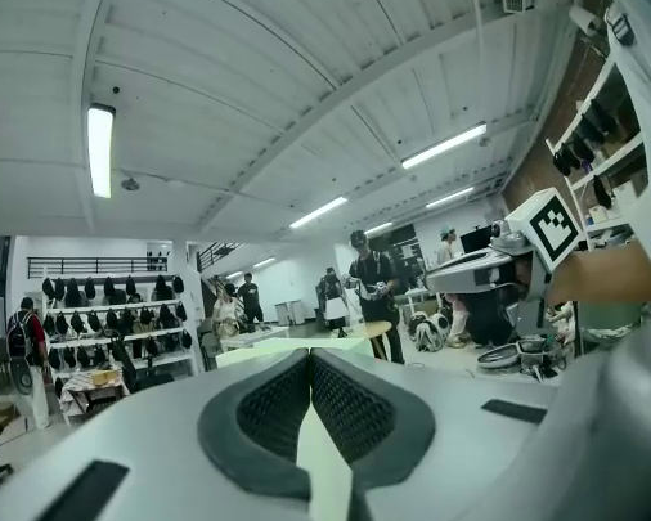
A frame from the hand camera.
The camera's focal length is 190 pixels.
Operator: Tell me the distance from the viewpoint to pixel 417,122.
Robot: ~2116 millimeters.
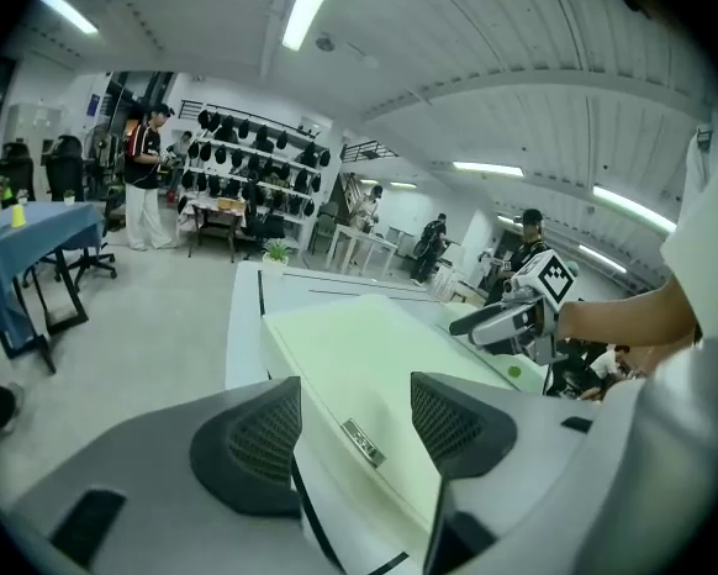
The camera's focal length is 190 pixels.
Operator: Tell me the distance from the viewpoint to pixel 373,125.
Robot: ~2929 millimeters.
